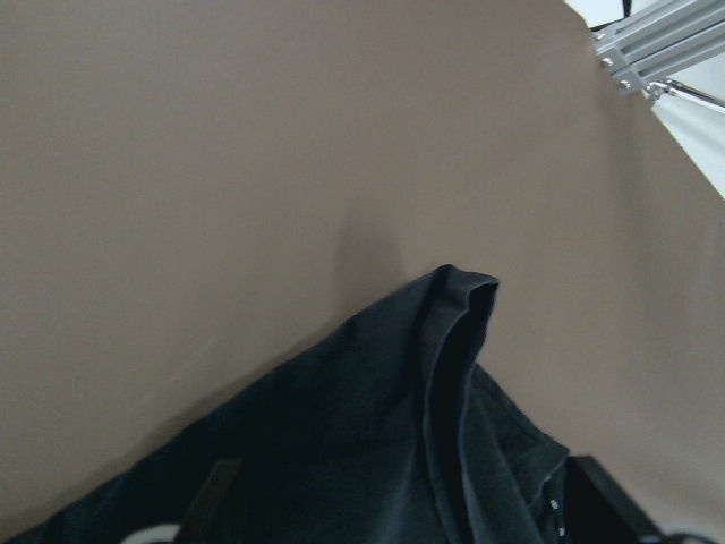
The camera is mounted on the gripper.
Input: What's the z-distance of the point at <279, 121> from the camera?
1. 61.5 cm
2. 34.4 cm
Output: 2
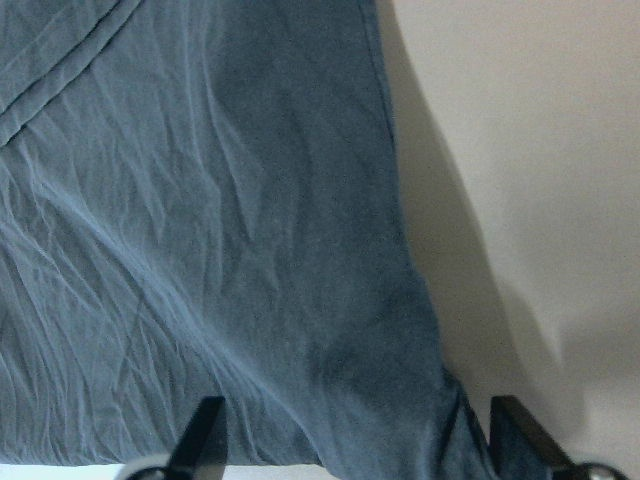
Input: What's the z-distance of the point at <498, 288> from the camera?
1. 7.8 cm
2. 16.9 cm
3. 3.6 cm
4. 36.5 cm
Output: 2
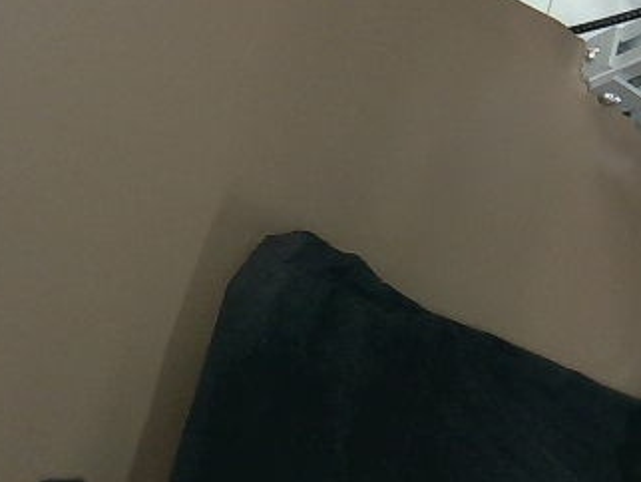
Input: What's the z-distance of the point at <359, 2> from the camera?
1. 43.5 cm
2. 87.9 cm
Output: 1
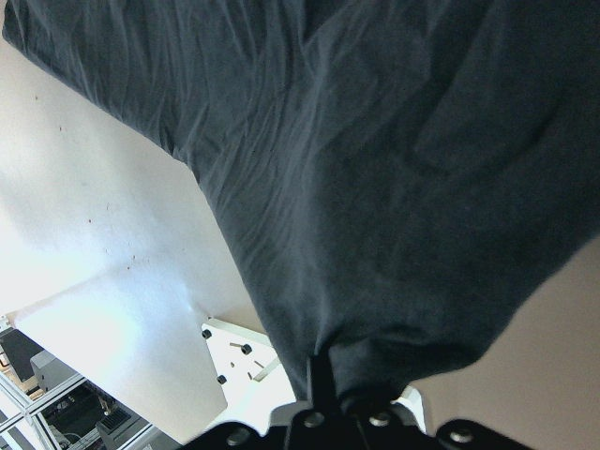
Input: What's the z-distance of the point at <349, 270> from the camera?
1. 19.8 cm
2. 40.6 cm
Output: 1
